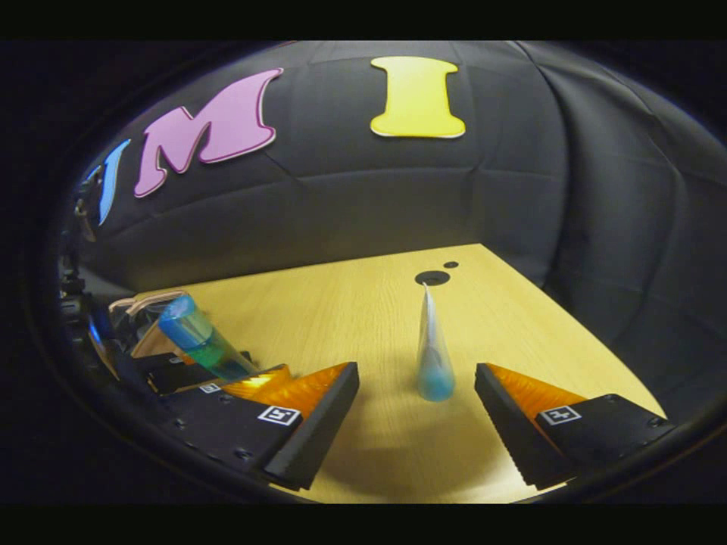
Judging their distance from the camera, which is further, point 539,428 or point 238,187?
point 238,187

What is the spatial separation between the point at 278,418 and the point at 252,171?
423 mm

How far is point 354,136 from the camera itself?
1.025 feet

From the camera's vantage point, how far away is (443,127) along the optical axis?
0.298m

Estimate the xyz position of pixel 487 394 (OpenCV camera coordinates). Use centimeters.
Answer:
(6.6, 7.9, 9.7)

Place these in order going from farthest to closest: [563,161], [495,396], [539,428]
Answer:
[563,161] > [495,396] > [539,428]

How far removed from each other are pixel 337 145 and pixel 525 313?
0.397 meters

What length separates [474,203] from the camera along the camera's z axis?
15.51 inches

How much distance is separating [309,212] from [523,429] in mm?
437

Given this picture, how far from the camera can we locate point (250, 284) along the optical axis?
0.434 meters

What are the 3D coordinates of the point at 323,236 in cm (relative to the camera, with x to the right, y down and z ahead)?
(-8.0, -7.9, 43.9)

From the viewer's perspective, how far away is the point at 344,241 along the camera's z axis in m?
0.449

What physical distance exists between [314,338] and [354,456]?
0.156 metres

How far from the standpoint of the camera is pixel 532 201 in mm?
378

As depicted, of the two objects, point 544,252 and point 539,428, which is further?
point 544,252

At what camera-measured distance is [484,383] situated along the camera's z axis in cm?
10.6

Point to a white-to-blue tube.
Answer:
[432,355]

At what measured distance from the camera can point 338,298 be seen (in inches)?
12.75
